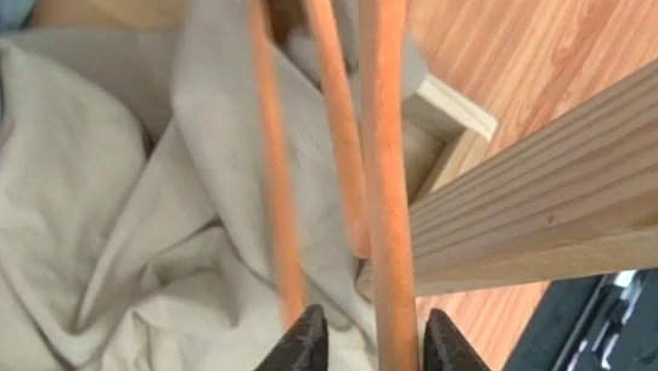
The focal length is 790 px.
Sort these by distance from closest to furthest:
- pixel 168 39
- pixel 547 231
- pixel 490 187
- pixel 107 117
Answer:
pixel 547 231 < pixel 490 187 < pixel 107 117 < pixel 168 39

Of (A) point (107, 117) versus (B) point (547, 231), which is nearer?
(B) point (547, 231)

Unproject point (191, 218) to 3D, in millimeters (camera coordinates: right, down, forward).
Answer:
(-73, 18, 433)

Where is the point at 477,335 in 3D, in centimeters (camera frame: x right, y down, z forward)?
(9.9, 9.9, 51.4)

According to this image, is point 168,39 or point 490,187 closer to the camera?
point 490,187

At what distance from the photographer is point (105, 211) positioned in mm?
429

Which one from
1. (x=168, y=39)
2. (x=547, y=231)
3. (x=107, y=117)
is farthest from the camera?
(x=168, y=39)

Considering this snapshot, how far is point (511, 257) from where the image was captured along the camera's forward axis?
194 millimetres

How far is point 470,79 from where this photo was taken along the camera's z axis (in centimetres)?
54.6

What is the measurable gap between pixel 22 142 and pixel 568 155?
0.299 meters

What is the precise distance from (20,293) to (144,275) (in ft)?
0.198

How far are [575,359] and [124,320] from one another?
30.0cm

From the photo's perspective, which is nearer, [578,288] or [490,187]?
[490,187]

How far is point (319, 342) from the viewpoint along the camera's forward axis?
0.131 meters

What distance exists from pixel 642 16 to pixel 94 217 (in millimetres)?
414

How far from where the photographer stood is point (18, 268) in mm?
392

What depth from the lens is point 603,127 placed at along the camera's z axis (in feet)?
0.560

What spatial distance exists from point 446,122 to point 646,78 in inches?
13.25

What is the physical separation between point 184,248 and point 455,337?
314mm

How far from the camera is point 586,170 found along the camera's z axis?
0.545 feet

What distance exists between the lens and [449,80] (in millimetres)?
544

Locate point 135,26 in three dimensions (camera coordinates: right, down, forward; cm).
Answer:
(-12.1, -10.0, 51.2)

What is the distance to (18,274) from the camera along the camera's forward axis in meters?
0.391
